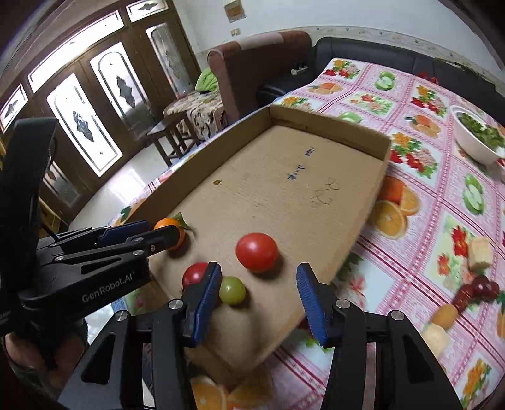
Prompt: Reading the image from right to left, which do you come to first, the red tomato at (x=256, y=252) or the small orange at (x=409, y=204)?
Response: The small orange

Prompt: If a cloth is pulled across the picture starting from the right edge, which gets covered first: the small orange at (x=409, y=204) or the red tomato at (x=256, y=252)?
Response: The small orange

